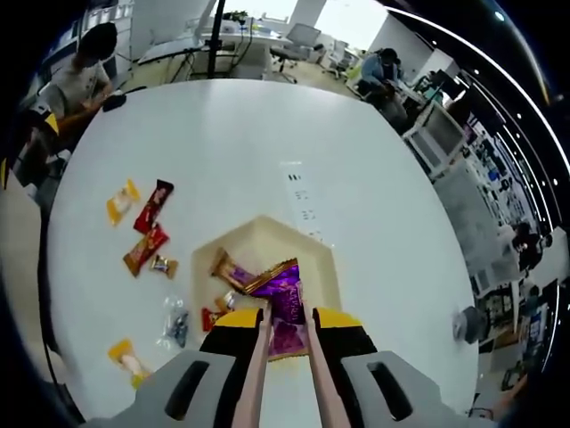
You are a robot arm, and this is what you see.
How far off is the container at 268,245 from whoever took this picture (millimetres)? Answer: 277 millimetres
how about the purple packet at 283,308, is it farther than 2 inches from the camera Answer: yes
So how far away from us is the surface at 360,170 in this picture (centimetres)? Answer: 44.3 centimetres
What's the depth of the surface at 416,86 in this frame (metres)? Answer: 2.439 metres
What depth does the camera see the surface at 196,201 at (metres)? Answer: 0.283 metres
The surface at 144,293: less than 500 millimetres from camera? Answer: yes
